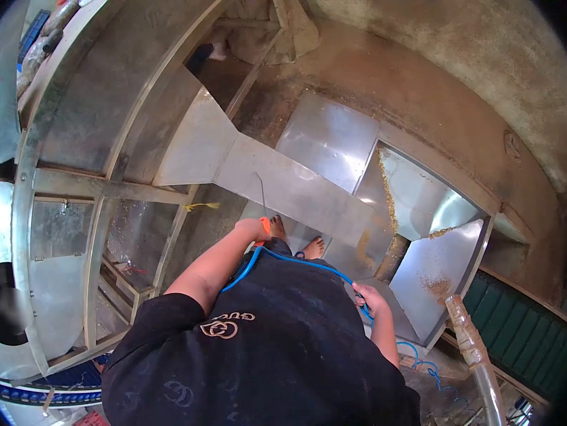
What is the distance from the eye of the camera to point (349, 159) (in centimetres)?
128.8

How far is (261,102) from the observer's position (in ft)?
4.567

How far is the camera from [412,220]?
57.17 inches

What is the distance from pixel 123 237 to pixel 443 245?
261.0 centimetres

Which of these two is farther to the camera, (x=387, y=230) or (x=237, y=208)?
(x=387, y=230)

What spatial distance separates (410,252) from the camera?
1.514 metres

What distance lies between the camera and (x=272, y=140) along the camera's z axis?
4.451ft

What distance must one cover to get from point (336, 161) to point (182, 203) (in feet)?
3.059

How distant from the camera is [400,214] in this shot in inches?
58.48

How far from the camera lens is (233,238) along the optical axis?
0.506 metres

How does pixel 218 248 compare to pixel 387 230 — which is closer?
pixel 218 248

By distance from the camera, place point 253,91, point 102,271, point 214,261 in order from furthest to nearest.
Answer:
1. point 253,91
2. point 102,271
3. point 214,261

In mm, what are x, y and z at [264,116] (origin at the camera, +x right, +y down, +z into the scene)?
(-128, -656, 1390)

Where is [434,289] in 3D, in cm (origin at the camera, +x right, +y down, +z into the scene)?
(117.7, 58.1, 131.4)

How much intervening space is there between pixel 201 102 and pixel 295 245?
95.4 centimetres

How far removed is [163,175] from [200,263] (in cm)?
58.9

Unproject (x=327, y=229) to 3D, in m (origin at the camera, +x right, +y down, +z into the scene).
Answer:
(0.224, 0.082, 1.097)

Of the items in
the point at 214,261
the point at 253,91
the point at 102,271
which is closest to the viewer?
the point at 214,261

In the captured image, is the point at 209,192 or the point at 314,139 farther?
the point at 209,192

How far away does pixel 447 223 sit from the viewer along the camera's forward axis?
1.326 meters

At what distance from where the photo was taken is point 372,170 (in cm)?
141.6

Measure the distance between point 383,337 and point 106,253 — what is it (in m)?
1.610

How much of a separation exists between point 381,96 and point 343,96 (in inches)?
11.00
